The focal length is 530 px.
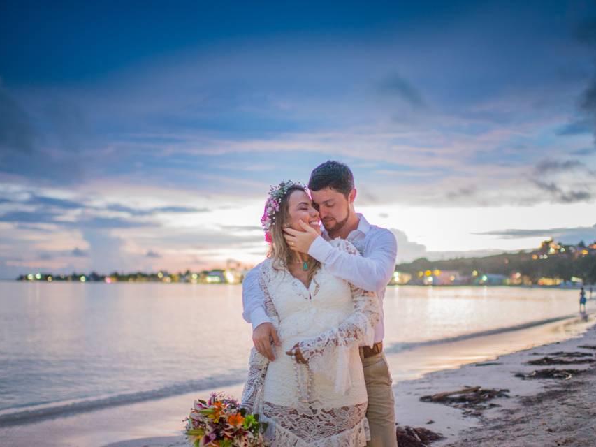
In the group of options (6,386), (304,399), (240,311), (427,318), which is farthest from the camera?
(240,311)

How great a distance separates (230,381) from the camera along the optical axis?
17.6 meters

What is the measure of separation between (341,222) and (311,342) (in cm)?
107

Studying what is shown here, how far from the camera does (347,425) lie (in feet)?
10.9

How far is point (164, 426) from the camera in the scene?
11.1m

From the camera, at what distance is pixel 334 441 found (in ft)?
10.7

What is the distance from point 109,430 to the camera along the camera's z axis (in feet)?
36.2

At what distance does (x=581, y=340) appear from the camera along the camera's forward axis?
2047 centimetres

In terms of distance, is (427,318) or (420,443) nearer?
(420,443)

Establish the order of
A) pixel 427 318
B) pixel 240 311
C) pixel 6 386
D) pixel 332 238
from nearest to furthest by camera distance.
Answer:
pixel 332 238 → pixel 6 386 → pixel 427 318 → pixel 240 311

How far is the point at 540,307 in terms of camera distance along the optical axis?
181 ft

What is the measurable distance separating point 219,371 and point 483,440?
46.6 feet

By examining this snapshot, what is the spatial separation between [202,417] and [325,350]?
857 mm

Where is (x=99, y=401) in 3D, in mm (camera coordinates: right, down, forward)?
(-5543, 4990, 14776)

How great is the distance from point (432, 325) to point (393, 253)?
127 ft

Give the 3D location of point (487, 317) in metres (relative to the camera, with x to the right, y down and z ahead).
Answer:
(16.48, 8.19, 46.07)

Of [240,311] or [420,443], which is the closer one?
[420,443]

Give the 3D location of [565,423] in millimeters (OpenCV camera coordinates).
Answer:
(3619, 2709, 7158)

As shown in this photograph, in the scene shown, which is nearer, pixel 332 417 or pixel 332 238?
pixel 332 417

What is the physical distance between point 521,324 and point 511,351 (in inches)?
686

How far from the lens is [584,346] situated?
17.7 m

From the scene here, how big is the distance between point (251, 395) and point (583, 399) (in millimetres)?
7452

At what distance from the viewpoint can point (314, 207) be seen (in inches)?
151
